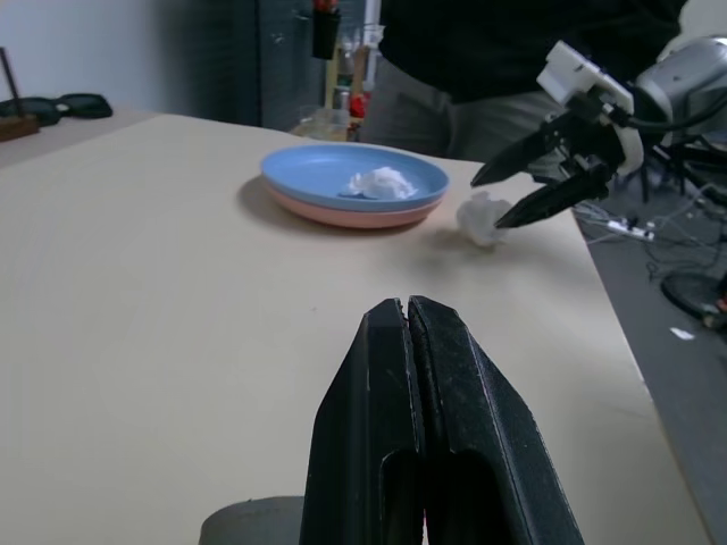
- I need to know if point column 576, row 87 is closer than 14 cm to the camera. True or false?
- false
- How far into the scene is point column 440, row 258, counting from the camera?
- 38.5 cm
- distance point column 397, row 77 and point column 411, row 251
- 53.0 cm
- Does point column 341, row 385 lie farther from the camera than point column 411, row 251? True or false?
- false
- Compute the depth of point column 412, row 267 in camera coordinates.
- 36.7 cm
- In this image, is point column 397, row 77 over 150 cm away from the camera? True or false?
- false
